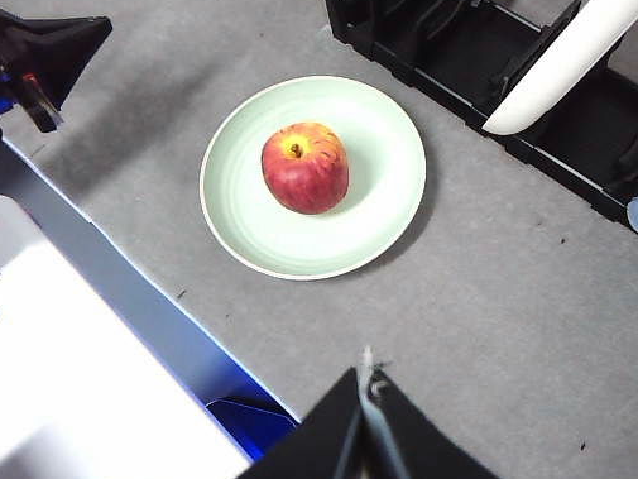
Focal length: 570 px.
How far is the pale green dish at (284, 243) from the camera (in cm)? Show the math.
Actual size ~ 19.7 cm
Edge pixels: (201, 177), (425, 177)
Size in pixels = 425 - 201 = 224 px
Distance = focal length * actual size / size in pixels = 570 * 19.7 / 224 = 50.1 cm
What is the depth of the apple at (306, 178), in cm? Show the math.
Actual size ~ 7.5 cm
Edge pixels: (297, 123), (312, 214)
Size in pixels = sqrt((312 - 297)**2 + (214 - 123)**2) = 92 px
Distance = focal length * actual size / size in pixels = 570 * 7.5 / 92 = 46.5 cm
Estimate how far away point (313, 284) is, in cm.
48.9
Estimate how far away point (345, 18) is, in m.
0.545
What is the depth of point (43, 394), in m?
0.475
